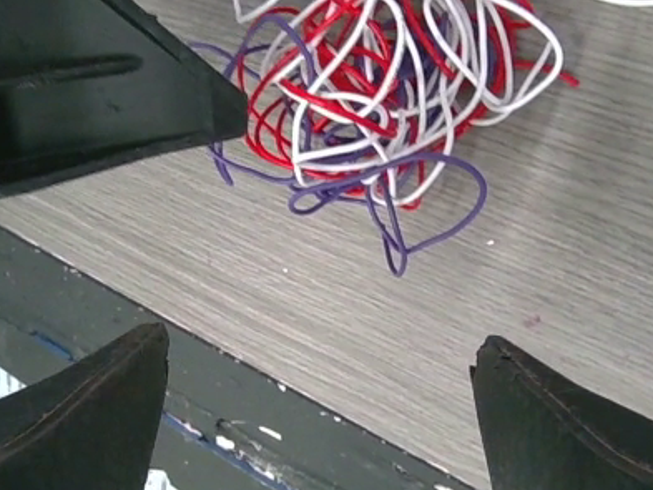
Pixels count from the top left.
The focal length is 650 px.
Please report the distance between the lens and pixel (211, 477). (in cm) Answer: 35.1
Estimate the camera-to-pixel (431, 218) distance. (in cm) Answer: 24.6
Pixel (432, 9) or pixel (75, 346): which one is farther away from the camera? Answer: pixel (75, 346)
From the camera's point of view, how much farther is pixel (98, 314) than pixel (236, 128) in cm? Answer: 17.5
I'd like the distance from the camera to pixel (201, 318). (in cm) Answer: 32.1
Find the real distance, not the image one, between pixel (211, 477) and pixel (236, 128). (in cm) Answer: 23.4
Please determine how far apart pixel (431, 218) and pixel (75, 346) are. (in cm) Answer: 23.9
